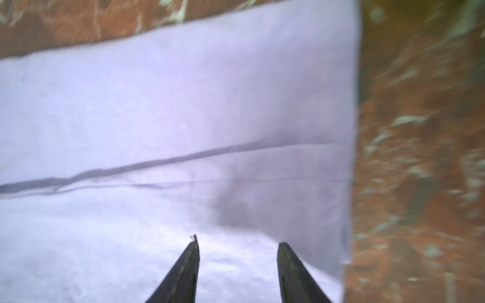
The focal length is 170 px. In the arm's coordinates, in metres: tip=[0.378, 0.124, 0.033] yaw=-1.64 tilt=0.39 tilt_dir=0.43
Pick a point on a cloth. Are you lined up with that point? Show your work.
Cloth: pixel (172, 133)
Spot straight below the gripper: (240, 229)
Offset right in the picture ≈ -0.044 m
Offset up in the picture ≈ 0.059 m
Picture right, in the arm's axes = (cos(yaw), sin(yaw)) = (cos(-1.64), sin(-1.64)) = (-0.069, -0.998)
Picture up, in the arm's axes = (-sin(yaw), cos(yaw)) = (0.998, -0.069)
Move = offset right × picture right + offset up × picture up = -0.044 × (-0.069, -0.998) + 0.059 × (0.998, -0.069) = (0.062, 0.040) m
New position = tip + move = (0.378, 0.124) + (0.062, 0.040) = (0.440, 0.164) m
Distance to move = √(0.062² + 0.040²) = 0.074 m
Lined up (within 0.02 m)? 0.074 ≥ 0.02, so no
